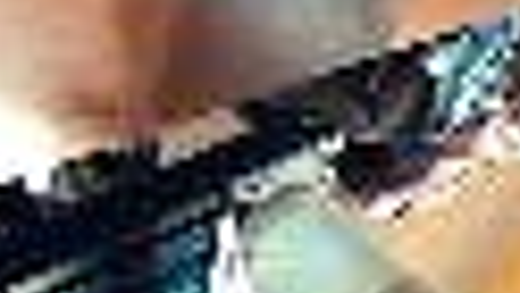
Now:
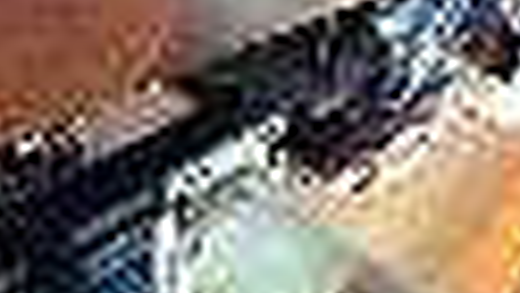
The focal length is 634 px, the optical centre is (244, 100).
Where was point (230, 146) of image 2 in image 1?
[288, 161]
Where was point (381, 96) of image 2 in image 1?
[425, 129]
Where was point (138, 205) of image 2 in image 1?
[205, 205]
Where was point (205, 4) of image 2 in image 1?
[273, 31]
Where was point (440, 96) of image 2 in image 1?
[480, 133]
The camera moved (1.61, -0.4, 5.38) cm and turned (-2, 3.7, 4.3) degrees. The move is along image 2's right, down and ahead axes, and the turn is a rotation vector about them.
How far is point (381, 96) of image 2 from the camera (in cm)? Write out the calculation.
In image 1: (425, 129)
Lens distortion: small
Without the rotation = (425, 129) rotated by (2, -3.7, -4.3) degrees = (382, 95)
Shift in x = 382 - 381 = 1 px, too small to triangulate
Depth by eye: about 92.2 cm
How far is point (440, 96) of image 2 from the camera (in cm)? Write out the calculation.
In image 1: (480, 133)
Lens distortion: too large to triangulate
Depth by eye: about 90.5 cm
